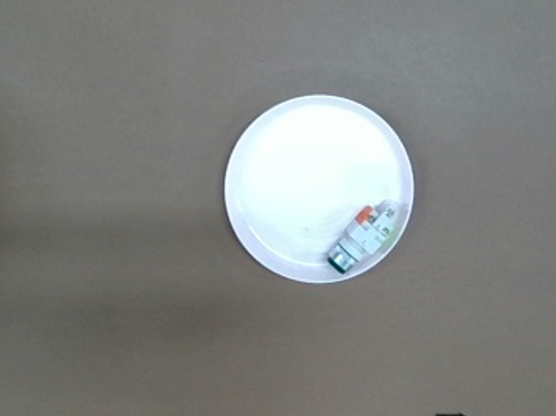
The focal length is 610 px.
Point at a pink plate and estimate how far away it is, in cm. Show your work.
Position in the image: (308, 181)
Endpoints: (223, 189), (413, 189)
Span in pixels = 413 - 223 = 190 px
Real span: about 18.7 cm
Distance = focal length * real span / span in pixels = 610 * 18.7 / 190 = 60.0 cm
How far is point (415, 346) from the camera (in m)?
0.633
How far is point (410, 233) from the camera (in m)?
0.618
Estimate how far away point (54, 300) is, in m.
0.624
